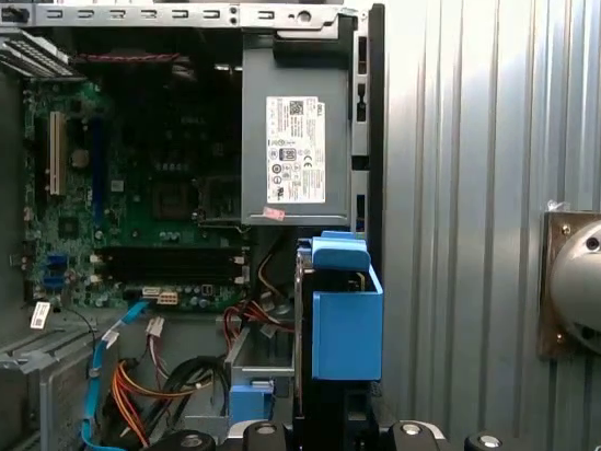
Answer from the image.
pixel (577, 95)/pixel (96, 77) closer to camera - pixel (96, 77)
more distant: pixel (311, 381) or pixel (584, 42) - pixel (584, 42)
front-most of pixel (31, 346), pixel (447, 241) - pixel (31, 346)
pixel (596, 359) depth estimate - 475 millimeters
